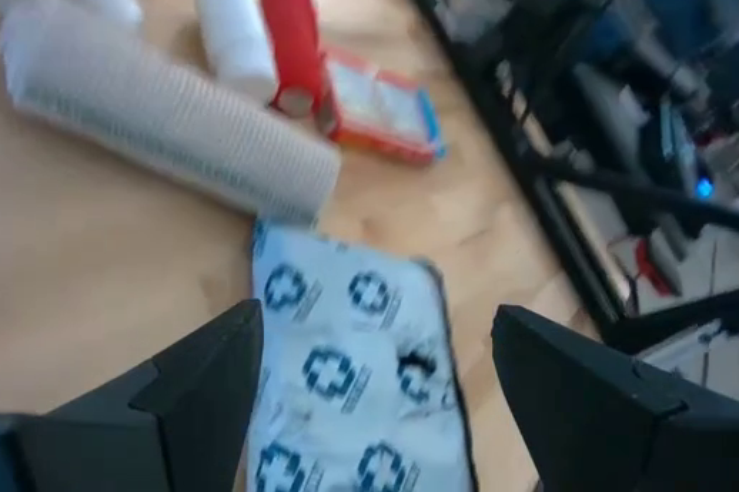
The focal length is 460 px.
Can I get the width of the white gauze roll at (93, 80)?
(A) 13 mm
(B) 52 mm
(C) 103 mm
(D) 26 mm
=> B
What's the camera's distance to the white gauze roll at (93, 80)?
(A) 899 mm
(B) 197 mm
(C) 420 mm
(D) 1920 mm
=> B
